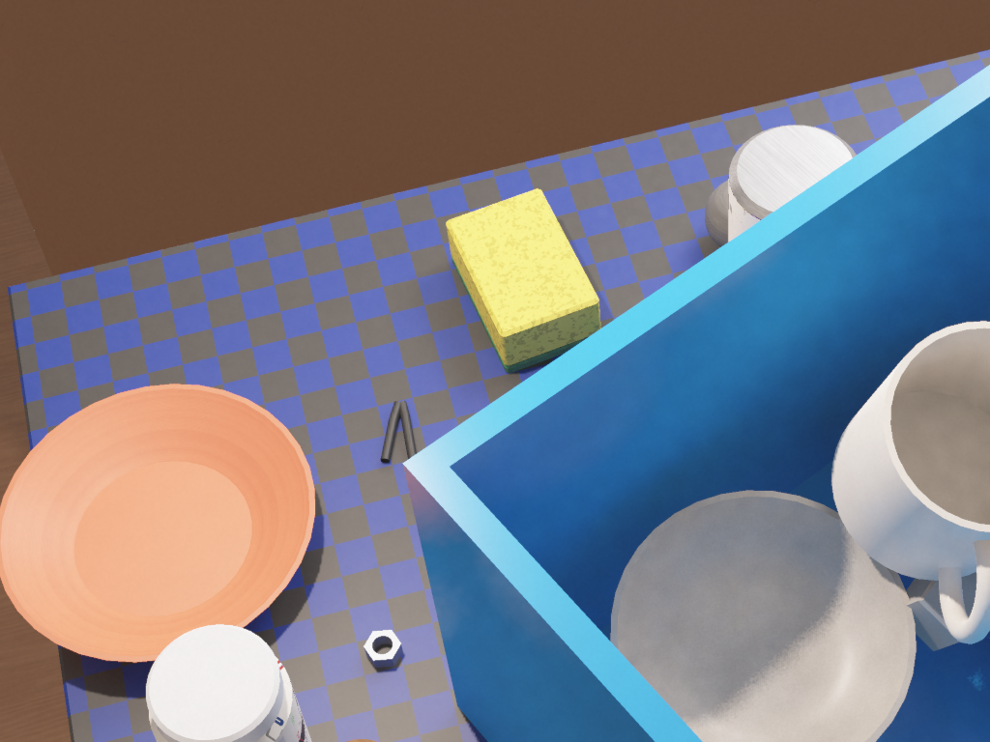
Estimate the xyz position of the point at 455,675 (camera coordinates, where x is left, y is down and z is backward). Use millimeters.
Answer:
(18, 144, -1050)

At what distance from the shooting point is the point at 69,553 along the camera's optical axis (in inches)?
45.26

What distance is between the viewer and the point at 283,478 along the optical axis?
1151 millimetres

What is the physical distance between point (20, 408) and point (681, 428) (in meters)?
1.489

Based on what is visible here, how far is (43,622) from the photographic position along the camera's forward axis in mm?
1107

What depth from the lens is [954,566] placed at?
958 mm

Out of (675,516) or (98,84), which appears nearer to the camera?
(675,516)

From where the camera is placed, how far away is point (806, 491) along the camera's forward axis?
1135 millimetres

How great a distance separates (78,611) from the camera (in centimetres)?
112.3

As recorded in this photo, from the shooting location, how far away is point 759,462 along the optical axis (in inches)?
42.87

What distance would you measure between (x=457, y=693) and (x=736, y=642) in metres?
0.143

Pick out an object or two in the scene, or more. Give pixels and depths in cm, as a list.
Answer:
- mug [938, 466]: 99.9 cm
- nut [381, 640]: 110.5 cm

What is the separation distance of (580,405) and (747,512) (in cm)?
12.2

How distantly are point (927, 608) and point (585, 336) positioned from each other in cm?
28.4

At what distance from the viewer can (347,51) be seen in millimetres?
1466

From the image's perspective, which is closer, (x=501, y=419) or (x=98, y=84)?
(x=501, y=419)

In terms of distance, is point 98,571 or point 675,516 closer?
point 675,516

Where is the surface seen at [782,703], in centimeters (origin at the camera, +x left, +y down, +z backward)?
(-12.9, 14.9, -99.8)
